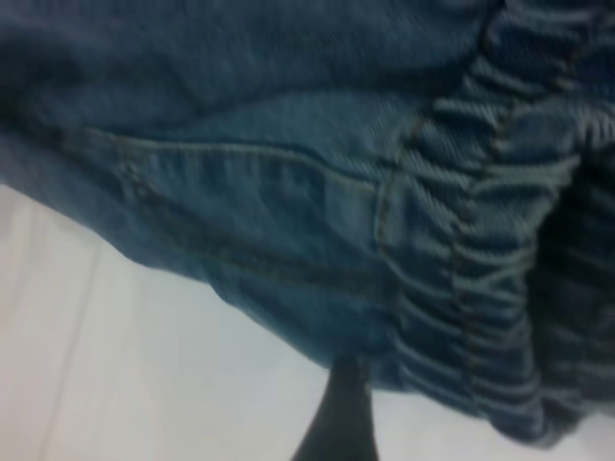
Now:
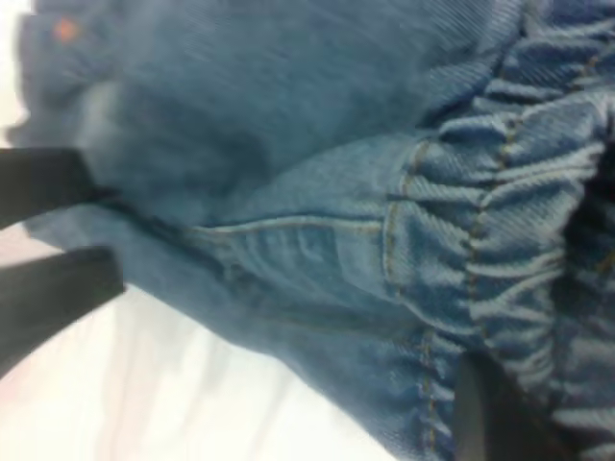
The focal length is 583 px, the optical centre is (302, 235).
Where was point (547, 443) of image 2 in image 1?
on the gripper
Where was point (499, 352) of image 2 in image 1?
moved
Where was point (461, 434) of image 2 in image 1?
on the gripper
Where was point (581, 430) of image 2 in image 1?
on the gripper
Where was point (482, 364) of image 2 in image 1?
on the gripper
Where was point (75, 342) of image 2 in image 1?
out of view
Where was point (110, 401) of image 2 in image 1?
out of view
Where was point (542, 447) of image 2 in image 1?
on the gripper
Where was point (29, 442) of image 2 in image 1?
out of view
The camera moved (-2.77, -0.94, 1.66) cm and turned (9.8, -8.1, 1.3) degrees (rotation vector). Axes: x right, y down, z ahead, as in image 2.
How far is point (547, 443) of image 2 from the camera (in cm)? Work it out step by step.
Match in image 1: it moves with the camera, so can't triangulate
Depth by eye ~ 9.1 cm
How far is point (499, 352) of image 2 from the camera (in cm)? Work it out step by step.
Match in image 1: it moved, so can't triangulate
Depth by eye ~ 12.1 cm
